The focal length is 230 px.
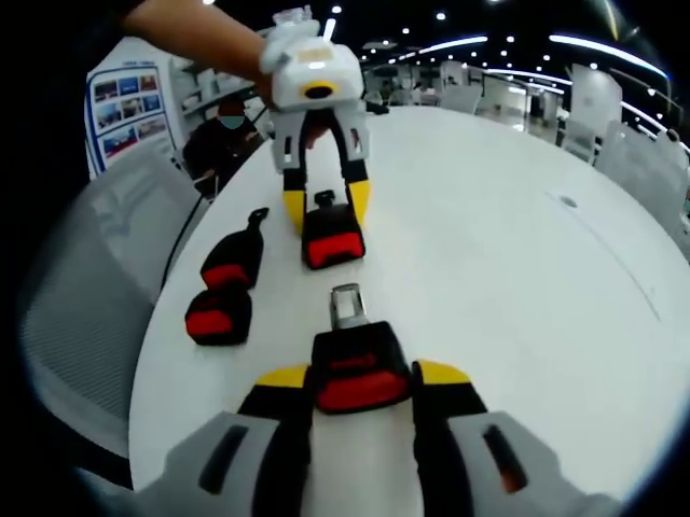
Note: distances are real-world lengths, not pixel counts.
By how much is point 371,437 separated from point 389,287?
10.9 cm

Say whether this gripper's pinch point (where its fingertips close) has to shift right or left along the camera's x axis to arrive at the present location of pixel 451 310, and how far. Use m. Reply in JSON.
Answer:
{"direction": "right", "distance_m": 0.066}

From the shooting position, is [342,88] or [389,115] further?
[389,115]

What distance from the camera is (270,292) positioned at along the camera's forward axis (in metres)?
0.181

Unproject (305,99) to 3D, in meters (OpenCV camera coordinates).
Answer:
(-0.039, -0.135, 0.148)

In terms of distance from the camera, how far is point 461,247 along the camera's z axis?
7.64 inches

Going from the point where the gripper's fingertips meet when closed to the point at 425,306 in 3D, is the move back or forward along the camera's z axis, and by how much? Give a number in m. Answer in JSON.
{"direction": "forward", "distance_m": 0.028}

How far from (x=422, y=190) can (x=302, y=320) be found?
0.229 meters

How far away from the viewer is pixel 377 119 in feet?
2.824

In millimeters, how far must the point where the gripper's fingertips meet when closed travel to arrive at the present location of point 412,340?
38

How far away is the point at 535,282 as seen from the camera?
0.493 feet

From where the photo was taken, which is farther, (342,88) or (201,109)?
(201,109)

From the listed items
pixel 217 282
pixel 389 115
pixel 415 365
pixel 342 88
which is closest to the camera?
pixel 415 365

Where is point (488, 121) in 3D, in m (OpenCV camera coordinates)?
(0.737, -0.772, 0.882)

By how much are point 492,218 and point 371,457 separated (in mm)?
257

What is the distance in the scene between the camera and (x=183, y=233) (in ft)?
0.890

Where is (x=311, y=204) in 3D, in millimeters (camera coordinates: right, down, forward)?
(-54, -78, 288)

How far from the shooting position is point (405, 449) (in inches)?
3.41

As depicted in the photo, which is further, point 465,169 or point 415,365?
point 465,169

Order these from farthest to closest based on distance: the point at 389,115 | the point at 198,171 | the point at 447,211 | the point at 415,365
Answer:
the point at 198,171 → the point at 389,115 → the point at 447,211 → the point at 415,365

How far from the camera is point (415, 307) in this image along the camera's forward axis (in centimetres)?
15.4

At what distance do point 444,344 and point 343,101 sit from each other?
0.694 ft

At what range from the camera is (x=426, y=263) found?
185 millimetres

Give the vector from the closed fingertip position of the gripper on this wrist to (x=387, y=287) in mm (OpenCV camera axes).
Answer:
(23, -44, 46)

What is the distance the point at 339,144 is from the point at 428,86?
6.019 metres

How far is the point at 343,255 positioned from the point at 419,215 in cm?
10.7

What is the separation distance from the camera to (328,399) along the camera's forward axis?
0.095 m
